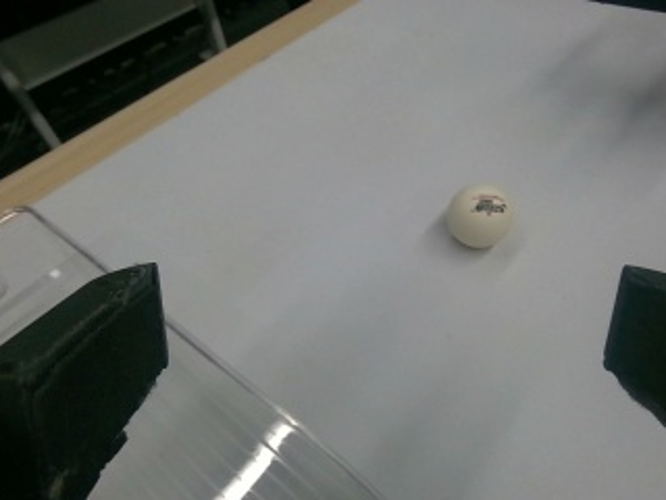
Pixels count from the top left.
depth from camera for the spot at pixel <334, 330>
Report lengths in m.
0.271 m

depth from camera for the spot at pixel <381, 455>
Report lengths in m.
0.223 m

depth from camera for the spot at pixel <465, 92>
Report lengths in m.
0.410 m

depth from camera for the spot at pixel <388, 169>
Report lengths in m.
0.355 m

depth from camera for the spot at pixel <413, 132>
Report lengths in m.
0.382 m

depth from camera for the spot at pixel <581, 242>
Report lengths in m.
0.289 m

